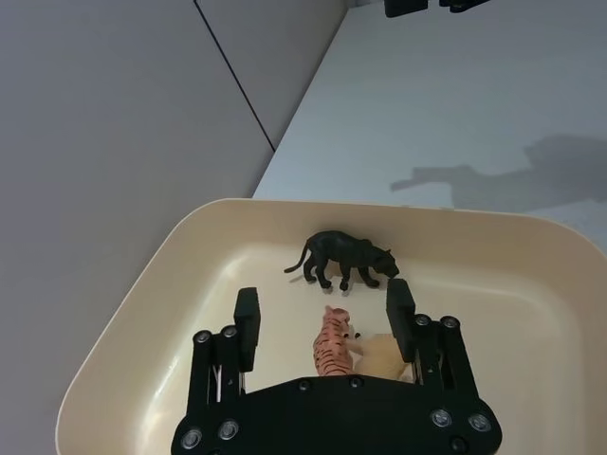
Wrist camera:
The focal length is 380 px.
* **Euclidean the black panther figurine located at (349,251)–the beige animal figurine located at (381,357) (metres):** 0.093
